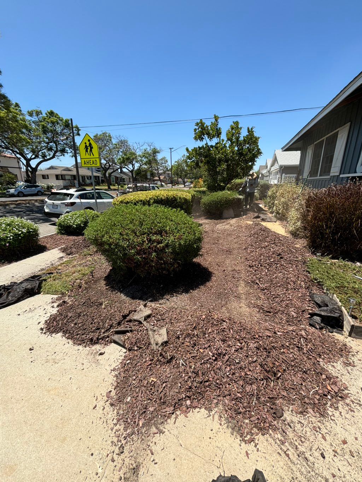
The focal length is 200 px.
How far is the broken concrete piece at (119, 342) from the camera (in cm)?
252.3
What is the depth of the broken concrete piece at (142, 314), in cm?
276.2
